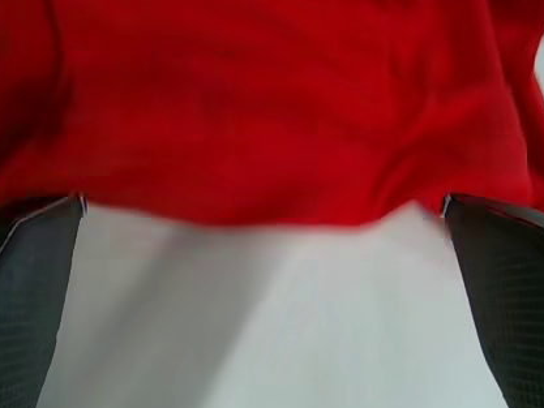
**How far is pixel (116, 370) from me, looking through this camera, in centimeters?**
That's 9.9 cm.

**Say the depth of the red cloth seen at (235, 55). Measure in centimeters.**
Approximately 12.7 cm.

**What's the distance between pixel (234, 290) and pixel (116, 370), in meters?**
It's about 0.035 m.

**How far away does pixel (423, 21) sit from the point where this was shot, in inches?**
I'd estimate 8.3 in.

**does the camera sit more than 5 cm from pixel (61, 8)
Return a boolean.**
true

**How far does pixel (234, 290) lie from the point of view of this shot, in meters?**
0.124 m or so.

